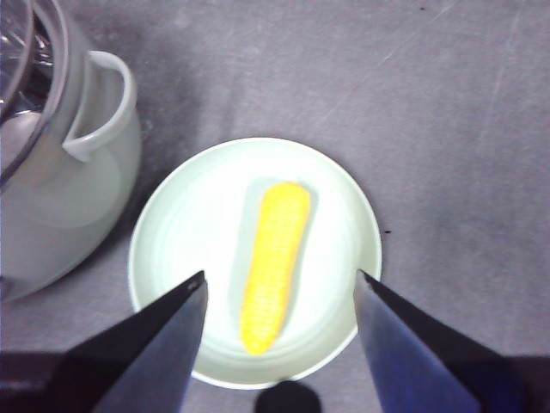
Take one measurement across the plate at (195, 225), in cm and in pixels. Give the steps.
Physical size ≈ 19.6 cm
Edges: (177, 168), (339, 353)
Apparent size = √((339 − 177)² + (353 − 168)²) = 246 px
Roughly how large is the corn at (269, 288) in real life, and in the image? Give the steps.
Physical size ≈ 13.1 cm
Edges: (257, 354), (289, 182)
Apparent size = √((289 − 257)² + (354 − 182)²) = 175 px
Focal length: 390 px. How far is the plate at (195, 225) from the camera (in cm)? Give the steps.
Distance = focal length × physical size / apparent size = 390 × 19.6 / 246 = 31.1 cm
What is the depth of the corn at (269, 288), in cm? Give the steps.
Distance = focal length × physical size / apparent size = 390 × 13.1 / 175 = 29.2 cm
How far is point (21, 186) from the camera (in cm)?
22.0
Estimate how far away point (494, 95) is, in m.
0.365
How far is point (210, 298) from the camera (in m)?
0.316
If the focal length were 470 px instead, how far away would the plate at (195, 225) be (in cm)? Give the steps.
Distance = focal length × physical size / apparent size = 470 × 19.6 / 246 = 37.4 cm
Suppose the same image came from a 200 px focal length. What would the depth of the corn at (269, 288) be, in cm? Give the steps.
Distance = focal length × physical size / apparent size = 200 × 13.1 / 175 = 15.0 cm
